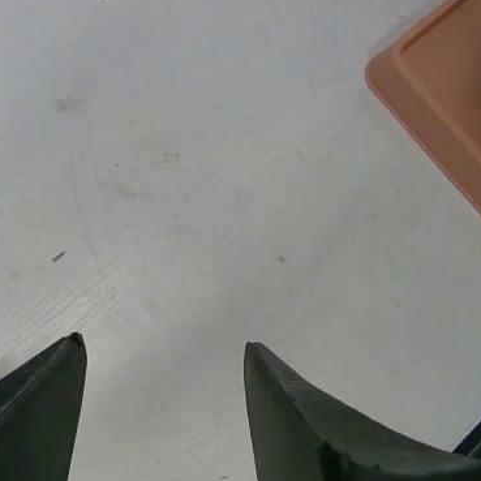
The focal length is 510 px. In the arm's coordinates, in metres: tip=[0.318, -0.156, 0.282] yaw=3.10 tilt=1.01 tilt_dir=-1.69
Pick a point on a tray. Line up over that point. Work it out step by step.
Tray: pixel (442, 91)
Going straight down, the gripper lands at: (140, 353)
Error right in the image ≈ 0.262 m
Error up in the image ≈ 0.230 m
Image right, in the arm's axes = (cos(yaw), sin(yaw)) = (cos(3.10), sin(3.10)) = (-0.999, 0.042)
Image up, in the arm's axes = (-sin(yaw), cos(yaw)) = (-0.042, -0.999)
Move = error right × image right + error up × image up = 0.262 × (-0.999, 0.042) + 0.230 × (-0.042, -0.999) = (-0.271, -0.219) m
Target = tip + move = (0.318, -0.156) + (-0.271, -0.219) = (0.047, -0.375) m
Length of the move = √((-0.271)² + (-0.219)²) = 0.348 m
Lined up before the move (within 0.02 m)? 0.348 ≥ 0.02, so no
